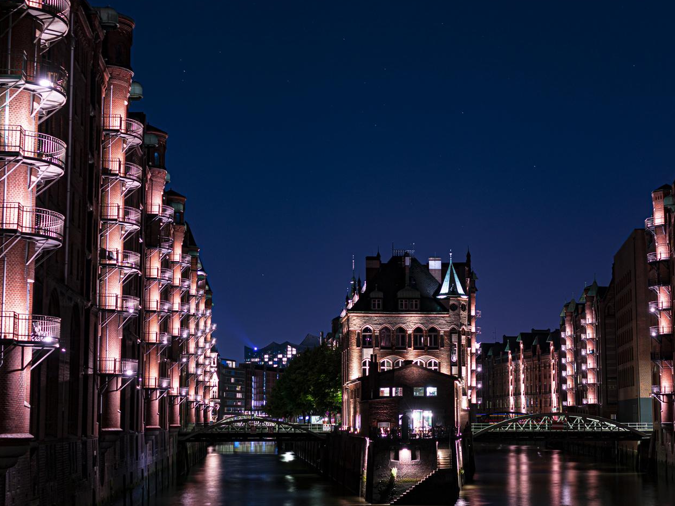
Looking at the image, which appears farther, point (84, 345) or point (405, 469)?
point (405, 469)

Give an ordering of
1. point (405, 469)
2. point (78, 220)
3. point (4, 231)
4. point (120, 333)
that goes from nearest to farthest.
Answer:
point (4, 231)
point (78, 220)
point (120, 333)
point (405, 469)

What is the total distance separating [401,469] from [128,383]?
20.7m

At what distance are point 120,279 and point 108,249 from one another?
184 centimetres

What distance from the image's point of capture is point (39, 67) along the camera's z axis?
37.1m

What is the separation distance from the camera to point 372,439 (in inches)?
2963

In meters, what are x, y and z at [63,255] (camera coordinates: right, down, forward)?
(-12.23, 0.10, 48.47)

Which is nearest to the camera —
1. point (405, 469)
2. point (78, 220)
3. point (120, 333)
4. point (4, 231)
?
point (4, 231)

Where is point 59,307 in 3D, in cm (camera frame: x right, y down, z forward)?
(-1224, 238, 4771)

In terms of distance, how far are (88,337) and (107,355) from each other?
16.7 ft

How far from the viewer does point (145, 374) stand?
8088cm

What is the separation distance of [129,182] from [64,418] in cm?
1886

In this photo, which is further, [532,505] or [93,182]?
[532,505]

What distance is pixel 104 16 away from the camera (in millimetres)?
59148

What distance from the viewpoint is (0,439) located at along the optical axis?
36.2m

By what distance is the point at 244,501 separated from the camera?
260 ft

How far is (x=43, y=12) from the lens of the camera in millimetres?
36621

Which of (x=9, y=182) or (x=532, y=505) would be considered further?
(x=532, y=505)

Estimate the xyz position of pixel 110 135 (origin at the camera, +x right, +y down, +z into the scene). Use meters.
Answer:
(-13.07, -6.79, 62.33)

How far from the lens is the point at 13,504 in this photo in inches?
1539

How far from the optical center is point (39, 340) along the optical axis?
125 ft

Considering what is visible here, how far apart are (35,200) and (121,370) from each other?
66.3 feet

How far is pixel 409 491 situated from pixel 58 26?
44782mm
